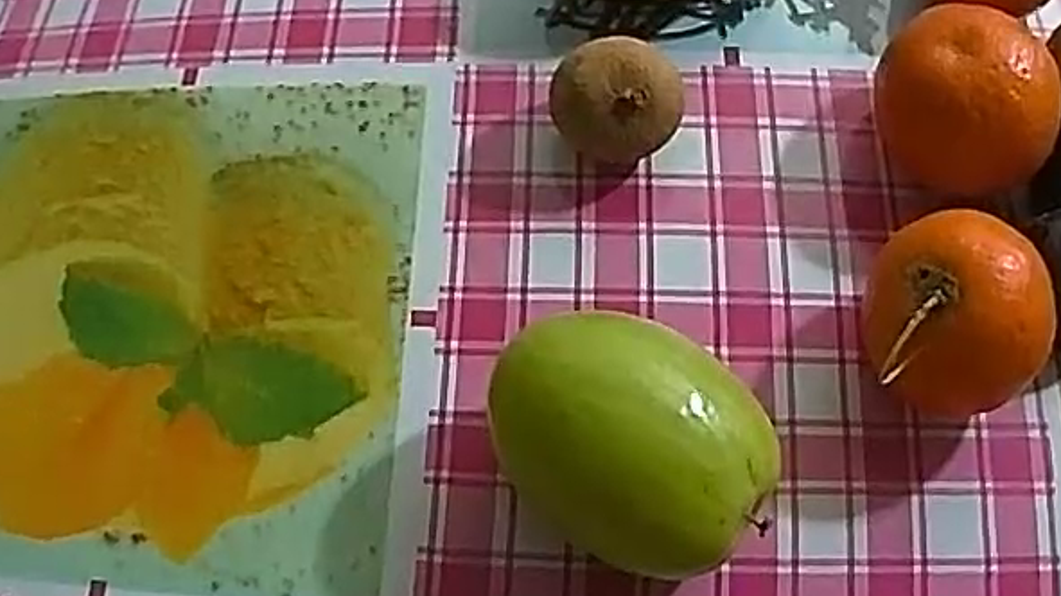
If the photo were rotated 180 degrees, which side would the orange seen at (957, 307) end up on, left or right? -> left
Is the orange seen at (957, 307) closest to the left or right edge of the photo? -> right
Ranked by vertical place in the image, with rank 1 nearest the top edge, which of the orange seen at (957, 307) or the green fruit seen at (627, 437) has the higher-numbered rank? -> the green fruit
